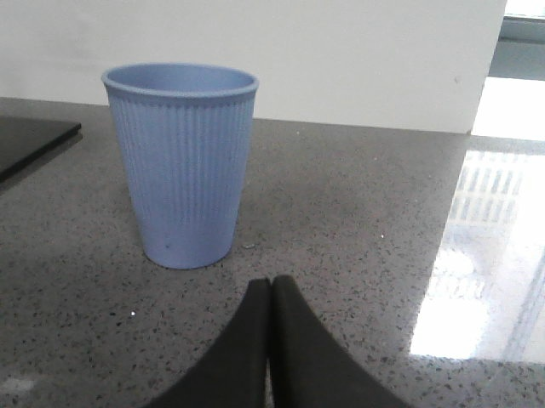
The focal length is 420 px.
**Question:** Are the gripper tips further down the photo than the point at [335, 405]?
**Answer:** No.

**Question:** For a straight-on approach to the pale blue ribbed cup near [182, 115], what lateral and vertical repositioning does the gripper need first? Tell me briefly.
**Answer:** Move 44 millimetres left and 37 millimetres up.

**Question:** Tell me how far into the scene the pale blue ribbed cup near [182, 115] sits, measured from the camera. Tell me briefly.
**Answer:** Looks like 199 millimetres.

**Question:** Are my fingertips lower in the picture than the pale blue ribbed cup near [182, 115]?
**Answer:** Yes.

